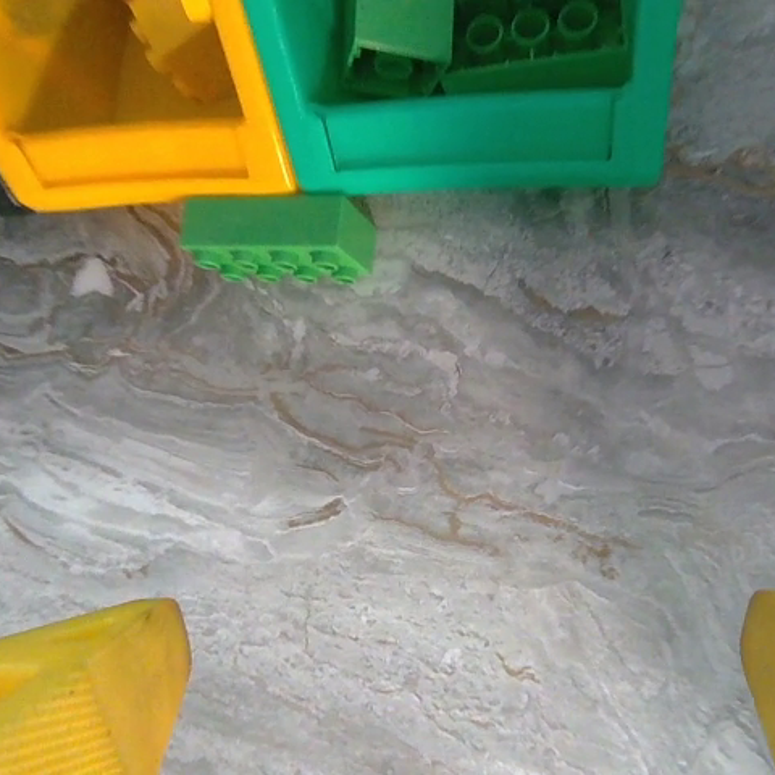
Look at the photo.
1. Quick check: is the yellow container at (54, 81) within 10 cm of the fingertips on the gripper, as the crow flies?
(a) No
(b) Yes
a
2. fingertips short of the green lego at (260, 238) after moving the gripper 10 cm forward?
(a) No
(b) Yes
b
3. Is the yellow container at (54, 81) to the right of the green lego at (260, 238) or to the left of it, in the image?
(a) left
(b) right
a
4. Considering only the image's vertical axis, to reach the yellow container at (54, 81), which way does the green lego at (260, 238) need to move?
(a) up
(b) down
a
